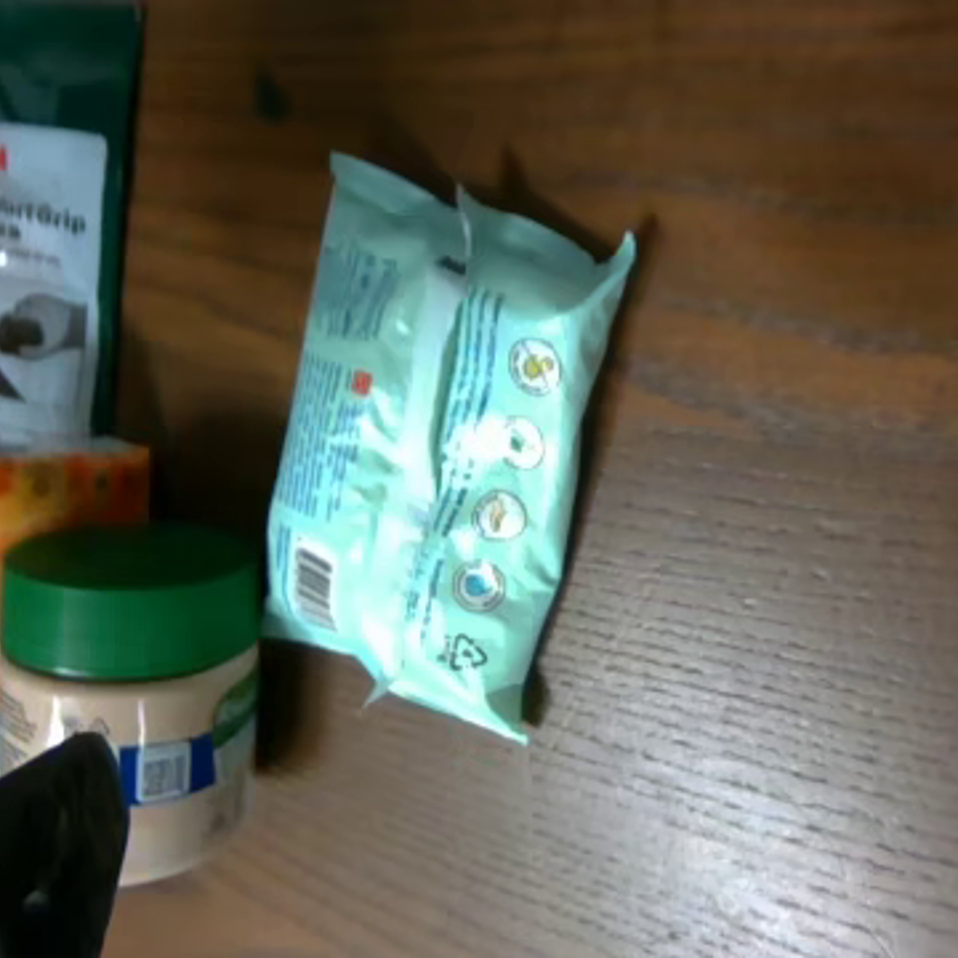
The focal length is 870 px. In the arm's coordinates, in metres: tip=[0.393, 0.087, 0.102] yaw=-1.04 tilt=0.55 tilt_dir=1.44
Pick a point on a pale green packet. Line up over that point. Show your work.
Pale green packet: at (464, 304)
Where the gripper would land: (744, 584)
Error right in the picture ≈ -0.057 m
Error up in the picture ≈ 0.063 m
Picture right, in the arm's axes = (cos(yaw), sin(yaw)) = (cos(-1.04), sin(-1.04)) = (0.506, -0.862)
Picture up, in the arm's axes = (-sin(yaw), cos(yaw)) = (0.862, 0.506)
Move = error right · picture right + error up · picture up = -0.057 · (0.506, -0.862) + 0.063 · (0.862, 0.506) = (0.025, 0.081) m
New position = tip + move = (0.393, 0.087) + (0.025, 0.081) = (0.418, 0.168) m
Distance to move = √(0.025² + 0.081²) = 0.085 m
Lined up before the move (within 0.02 m)? 0.085 ≥ 0.02, so no
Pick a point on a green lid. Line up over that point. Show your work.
Green lid: at (126, 597)
Where the gripper would land: (744, 584)
Error right in the picture ≈ -0.136 m
Error up in the picture ≈ -0.007 m
Picture right, in the arm's axes = (cos(yaw), sin(yaw)) = (cos(-1.04), sin(-1.04)) = (0.506, -0.862)
Picture up, in the arm's axes = (-sin(yaw), cos(yaw)) = (0.862, 0.506)
Move = error right · picture right + error up · picture up = -0.136 · (0.506, -0.862) + (-0.007) · (0.862, 0.506) = (-0.075, 0.114) m
New position = tip + move = (0.393, 0.087) + (-0.075, 0.114) = (0.318, 0.201) m
Distance to move = √((-0.075)² + 0.114²) = 0.136 m
Lined up before the move (within 0.02 m)? 0.136 ≥ 0.02, so no
